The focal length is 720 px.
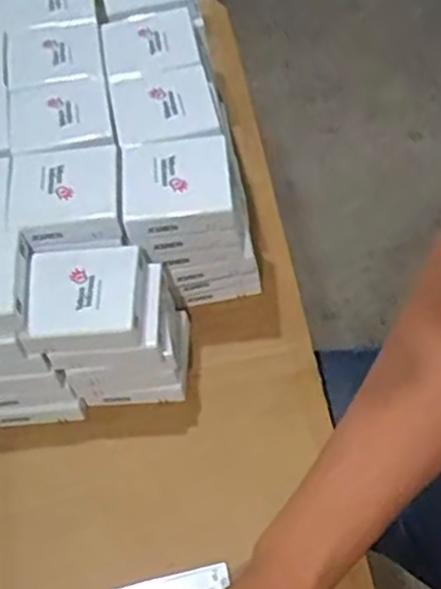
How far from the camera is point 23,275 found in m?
0.577

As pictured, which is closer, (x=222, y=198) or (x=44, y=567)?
(x=44, y=567)

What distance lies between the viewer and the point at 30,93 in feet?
2.286

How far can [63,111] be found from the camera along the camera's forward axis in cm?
67.0

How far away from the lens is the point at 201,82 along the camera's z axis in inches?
27.09

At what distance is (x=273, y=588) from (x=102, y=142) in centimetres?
39.9

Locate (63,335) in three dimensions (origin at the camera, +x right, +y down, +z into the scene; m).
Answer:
(-0.113, 0.034, 0.548)

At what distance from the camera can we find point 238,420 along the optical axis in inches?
23.73

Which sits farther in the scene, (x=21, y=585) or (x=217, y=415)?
(x=217, y=415)

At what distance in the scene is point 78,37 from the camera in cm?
74.1

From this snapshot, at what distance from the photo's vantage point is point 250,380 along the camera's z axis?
630 millimetres

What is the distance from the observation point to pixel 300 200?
1896 mm

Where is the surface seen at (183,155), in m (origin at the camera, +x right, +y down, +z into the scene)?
(-0.027, -0.106, 0.627)

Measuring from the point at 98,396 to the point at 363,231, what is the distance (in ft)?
4.669

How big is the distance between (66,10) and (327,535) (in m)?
0.574

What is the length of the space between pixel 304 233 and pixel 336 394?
126.1 cm

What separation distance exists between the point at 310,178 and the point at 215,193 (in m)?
1.369

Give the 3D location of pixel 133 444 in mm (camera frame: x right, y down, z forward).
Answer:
(-72, 126, 600)

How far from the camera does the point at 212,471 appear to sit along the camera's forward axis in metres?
0.571

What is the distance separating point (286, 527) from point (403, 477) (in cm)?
7.7
